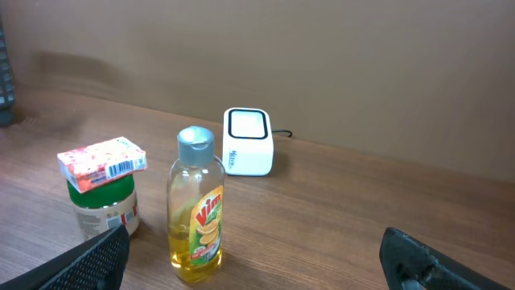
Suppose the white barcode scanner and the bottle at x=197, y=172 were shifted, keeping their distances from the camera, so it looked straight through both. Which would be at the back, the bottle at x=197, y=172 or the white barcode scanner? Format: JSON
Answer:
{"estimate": "the white barcode scanner"}
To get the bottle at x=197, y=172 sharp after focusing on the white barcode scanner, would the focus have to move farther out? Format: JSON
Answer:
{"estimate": "no"}
